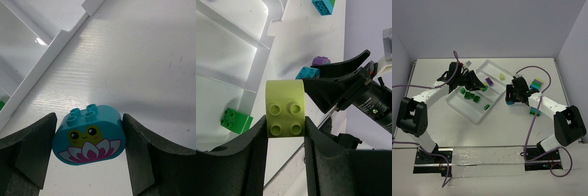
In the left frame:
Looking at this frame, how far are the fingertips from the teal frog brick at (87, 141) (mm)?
28 mm
